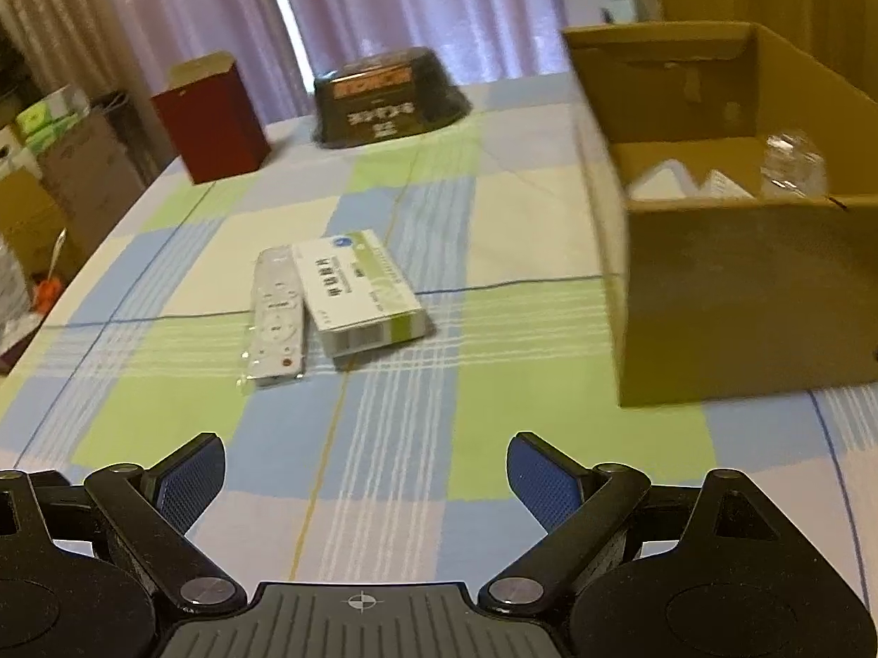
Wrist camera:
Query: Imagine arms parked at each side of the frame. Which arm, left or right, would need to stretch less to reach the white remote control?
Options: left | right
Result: left
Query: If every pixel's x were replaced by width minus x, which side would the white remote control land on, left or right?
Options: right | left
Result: right
